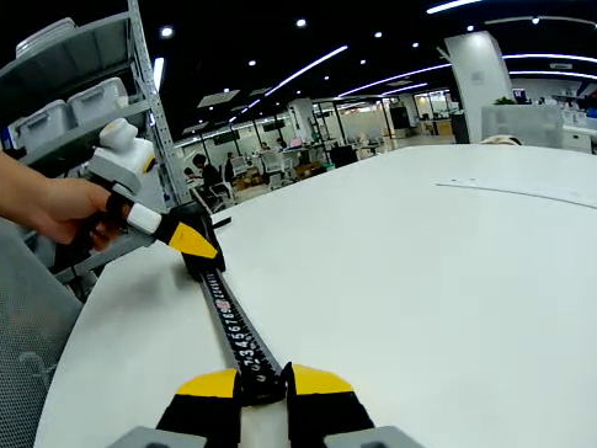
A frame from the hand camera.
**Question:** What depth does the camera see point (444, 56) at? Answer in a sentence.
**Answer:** Along the camera's viewing axis, point (444, 56) is 389.9 centimetres out.

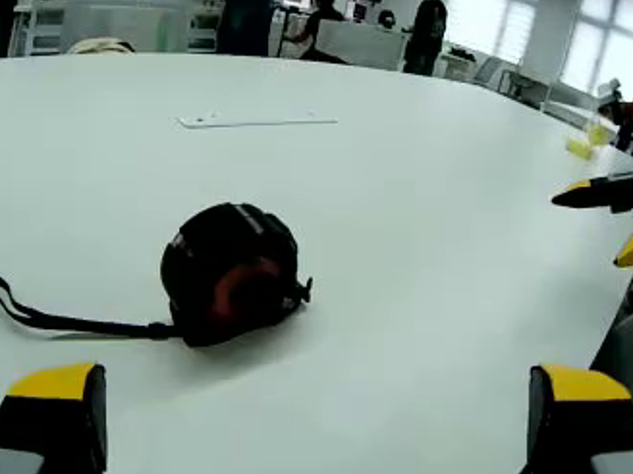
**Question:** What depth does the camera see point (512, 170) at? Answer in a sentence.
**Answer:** Along the camera's viewing axis, point (512, 170) is 74.2 centimetres out.

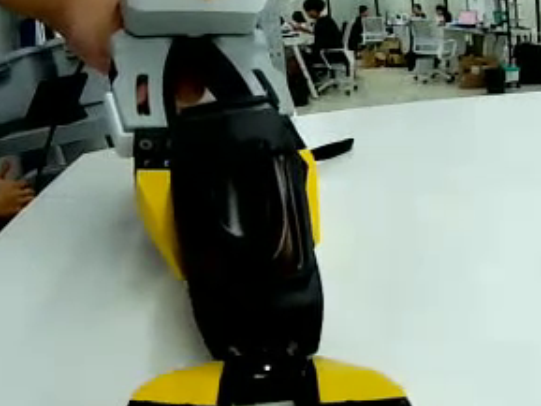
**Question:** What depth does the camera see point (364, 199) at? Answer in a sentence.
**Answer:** Along the camera's viewing axis, point (364, 199) is 25.0 centimetres out.

